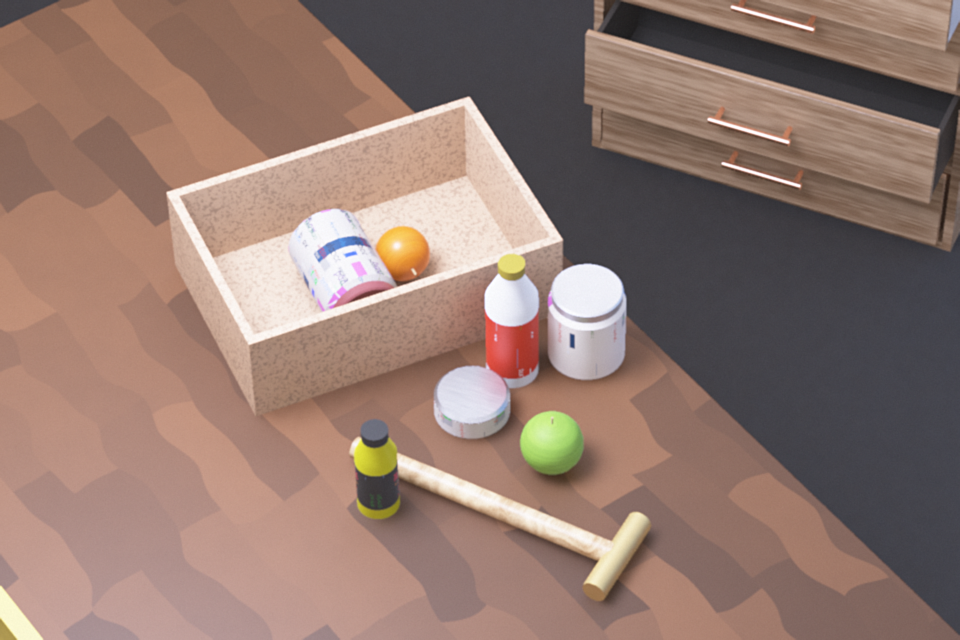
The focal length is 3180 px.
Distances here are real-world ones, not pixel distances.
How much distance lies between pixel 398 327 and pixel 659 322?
48.58 inches

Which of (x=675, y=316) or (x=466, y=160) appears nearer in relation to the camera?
(x=466, y=160)

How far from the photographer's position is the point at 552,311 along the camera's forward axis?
355.4 cm

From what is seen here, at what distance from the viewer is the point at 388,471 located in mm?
3418

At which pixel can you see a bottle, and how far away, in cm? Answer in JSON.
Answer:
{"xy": [376, 471], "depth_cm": 341.1}

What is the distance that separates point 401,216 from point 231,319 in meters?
0.333

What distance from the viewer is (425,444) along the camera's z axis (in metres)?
3.542

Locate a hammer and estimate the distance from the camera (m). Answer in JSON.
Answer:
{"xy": [536, 522], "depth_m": 3.434}

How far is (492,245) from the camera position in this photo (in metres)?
3.747

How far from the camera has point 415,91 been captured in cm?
510.3

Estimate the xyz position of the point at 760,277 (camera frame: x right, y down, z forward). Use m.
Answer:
(0.425, -0.064, 4.812)

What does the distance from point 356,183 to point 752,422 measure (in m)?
1.063

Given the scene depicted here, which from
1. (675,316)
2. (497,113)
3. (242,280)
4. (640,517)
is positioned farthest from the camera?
(497,113)

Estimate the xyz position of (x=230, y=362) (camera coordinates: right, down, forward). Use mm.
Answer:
(-284, 48, 3612)

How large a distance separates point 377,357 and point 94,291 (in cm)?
36.2

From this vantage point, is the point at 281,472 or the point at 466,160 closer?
the point at 281,472

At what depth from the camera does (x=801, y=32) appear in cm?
464.3

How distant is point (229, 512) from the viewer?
3479 millimetres

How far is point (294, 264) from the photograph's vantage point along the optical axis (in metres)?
3.682
